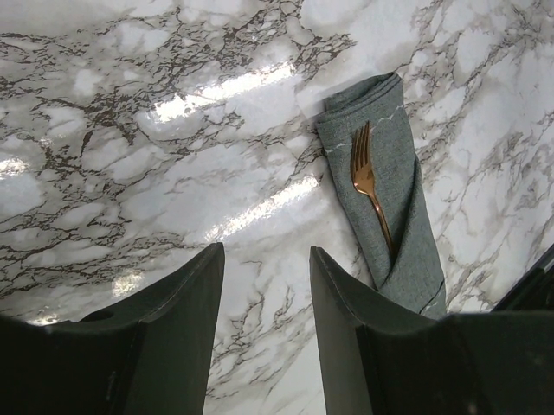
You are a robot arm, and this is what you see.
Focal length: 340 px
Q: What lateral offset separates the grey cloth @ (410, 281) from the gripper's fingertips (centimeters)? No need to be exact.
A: right: 13 centimeters
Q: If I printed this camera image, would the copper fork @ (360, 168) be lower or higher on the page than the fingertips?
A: higher
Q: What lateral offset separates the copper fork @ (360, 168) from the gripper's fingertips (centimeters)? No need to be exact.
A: right: 7 centimeters
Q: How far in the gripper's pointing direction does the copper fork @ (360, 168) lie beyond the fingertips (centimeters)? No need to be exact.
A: 12 centimeters
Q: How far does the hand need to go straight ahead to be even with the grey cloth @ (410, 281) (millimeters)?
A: 70 millimeters
